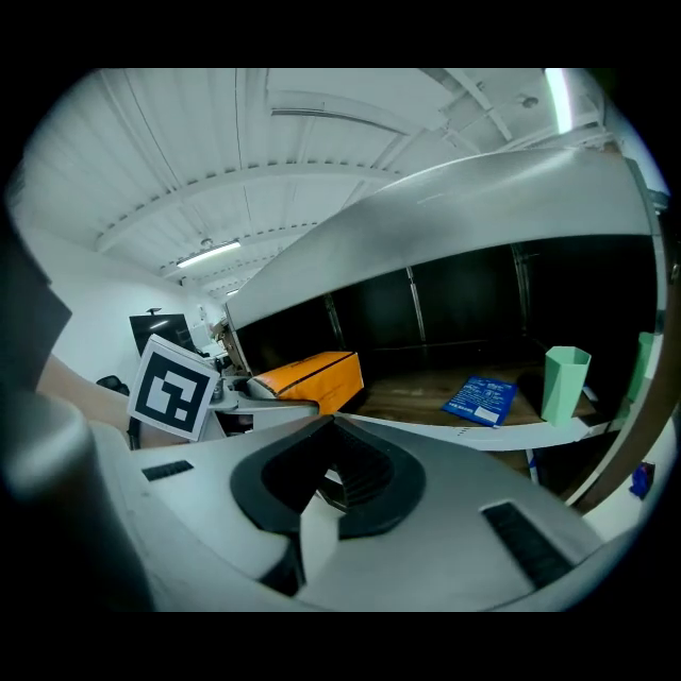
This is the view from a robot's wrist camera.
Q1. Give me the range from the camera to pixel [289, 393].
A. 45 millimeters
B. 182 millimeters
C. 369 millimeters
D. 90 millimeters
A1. B

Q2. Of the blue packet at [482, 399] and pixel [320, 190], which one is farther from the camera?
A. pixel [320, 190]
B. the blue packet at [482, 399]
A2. A

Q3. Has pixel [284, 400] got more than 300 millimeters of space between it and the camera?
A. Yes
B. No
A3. B

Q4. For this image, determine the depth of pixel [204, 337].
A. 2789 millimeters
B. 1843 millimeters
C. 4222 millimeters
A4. A

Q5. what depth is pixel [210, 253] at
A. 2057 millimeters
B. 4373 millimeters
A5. A

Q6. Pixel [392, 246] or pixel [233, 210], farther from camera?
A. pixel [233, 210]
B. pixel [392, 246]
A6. A

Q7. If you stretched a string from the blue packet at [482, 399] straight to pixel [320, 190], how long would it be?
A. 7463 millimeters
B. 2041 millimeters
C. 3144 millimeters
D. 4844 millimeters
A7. C

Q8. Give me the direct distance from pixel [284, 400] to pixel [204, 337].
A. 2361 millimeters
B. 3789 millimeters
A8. B

